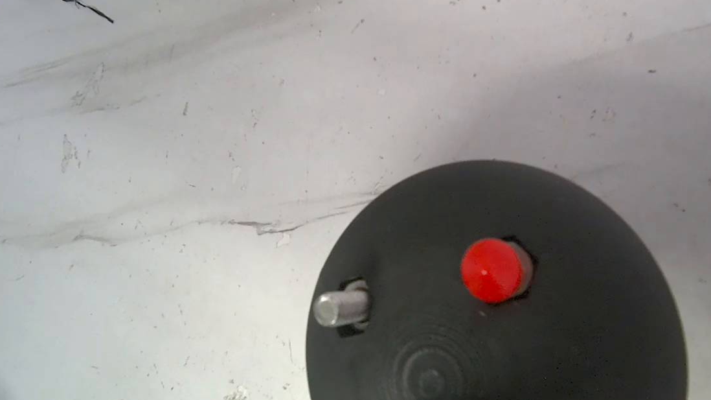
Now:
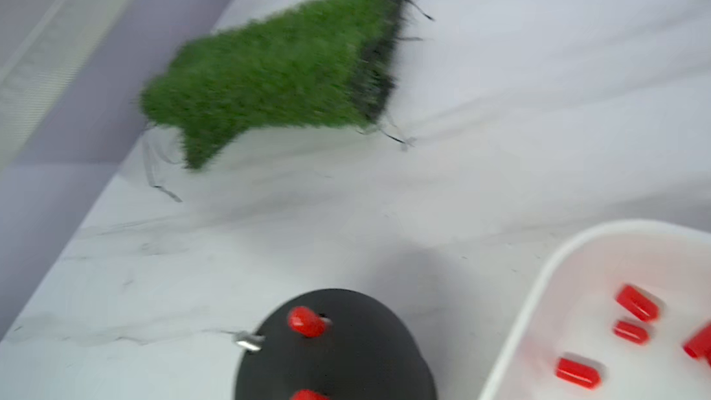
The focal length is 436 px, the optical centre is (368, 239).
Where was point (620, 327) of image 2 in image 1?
out of view
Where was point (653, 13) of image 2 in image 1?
out of view
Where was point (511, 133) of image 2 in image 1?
out of view
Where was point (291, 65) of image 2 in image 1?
out of view
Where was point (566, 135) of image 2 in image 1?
out of view
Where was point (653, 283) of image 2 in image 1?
out of view
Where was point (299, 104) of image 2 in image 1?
out of view
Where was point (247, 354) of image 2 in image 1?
[334, 325]
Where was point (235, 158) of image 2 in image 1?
out of view
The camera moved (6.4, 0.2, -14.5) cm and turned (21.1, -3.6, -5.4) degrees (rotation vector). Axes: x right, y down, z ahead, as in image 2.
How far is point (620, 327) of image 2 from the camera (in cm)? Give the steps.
Same point in image 1: out of view, so can't triangulate
Depth ≈ 26.4 cm
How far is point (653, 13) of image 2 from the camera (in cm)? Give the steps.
Same point in image 1: out of view, so can't triangulate
Depth ≈ 35.2 cm
